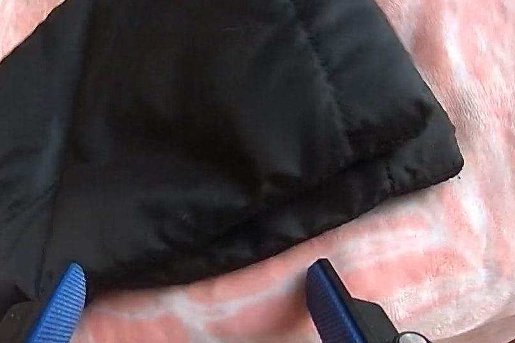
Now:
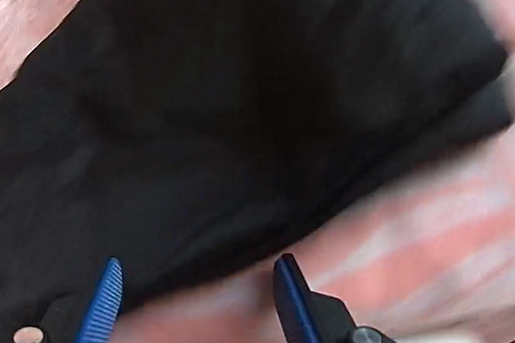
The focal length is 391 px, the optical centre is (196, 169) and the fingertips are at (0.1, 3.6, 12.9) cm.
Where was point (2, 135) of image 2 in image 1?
out of view
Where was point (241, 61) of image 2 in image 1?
[194, 79]
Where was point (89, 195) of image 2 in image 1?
[57, 194]
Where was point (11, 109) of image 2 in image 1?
out of view
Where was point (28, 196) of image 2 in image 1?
out of view
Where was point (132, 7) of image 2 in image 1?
[105, 13]
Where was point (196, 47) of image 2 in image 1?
[157, 60]
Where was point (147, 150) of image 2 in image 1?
[106, 157]
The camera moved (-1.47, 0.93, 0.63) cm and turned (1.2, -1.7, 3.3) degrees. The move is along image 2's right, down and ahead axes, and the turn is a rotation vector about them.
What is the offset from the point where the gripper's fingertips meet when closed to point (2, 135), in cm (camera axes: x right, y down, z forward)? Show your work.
Match in image 1: out of view, so can't triangulate
Estimated depth ≈ 25.9 cm
Right of the camera ≈ -14.2 cm
Down from the camera ≈ -2.5 cm
Offset = (right, down, depth) − fingertips = (-14.2, -2.5, 25.9) − (0.1, 3.6, 12.9) = (-14.3, -6.1, 13.0) cm
Between the fingers? no
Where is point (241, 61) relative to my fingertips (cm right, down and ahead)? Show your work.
Match in image 1: (194, 79)
Lens distortion: small
Corrected for the turn = (194, 79) rotated by (-1.2, 1.7, -3.3) degrees = (201, 88)
Parallax in x = 201 − 241 = -40 px
Pixels from centre = 201 − 196 = 5 px
Depth = (focal length × move right − pixels from centre × move ahead) / parallax = (391 × (-1.47) − 5 × 0.63) / (-40) = (-574.77 − 3.15) / (-40) = -577.92 / (-40) = 14.4 cm
Right of the camera = (x − centre x) × depth / focal length = (241 − 196) × 14.4 / 391 = 1.7 cm
Down from the camera = (y − centre y) × depth / focal length = (61 − 169) × 14.4 / 391 = -4.0 cm
Offset = (right, down, depth) − fingertips = (1.7, -4.0, 14.4) − (0.1, 3.6, 12.9) = (1.6, -7.6, 1.5) cm
Between the fingers? no
